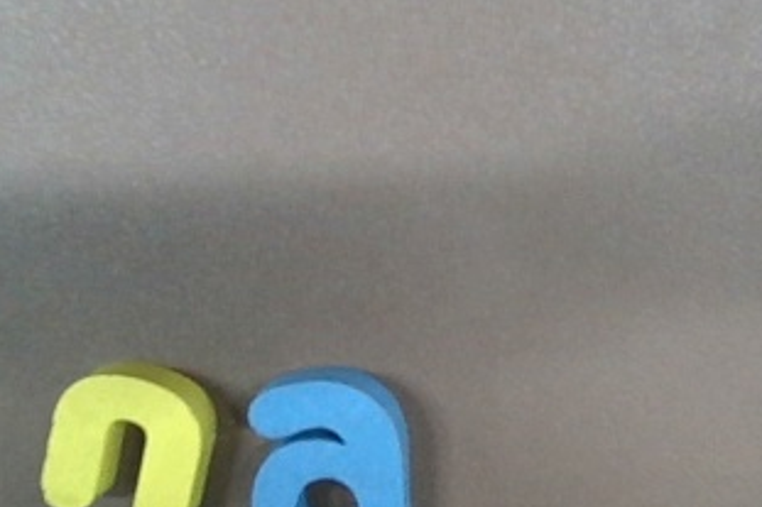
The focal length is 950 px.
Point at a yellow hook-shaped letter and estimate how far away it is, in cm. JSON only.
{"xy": [153, 398], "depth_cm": 14.2}
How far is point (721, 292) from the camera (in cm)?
14.8
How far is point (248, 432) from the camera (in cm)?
15.2
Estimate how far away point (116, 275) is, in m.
0.149
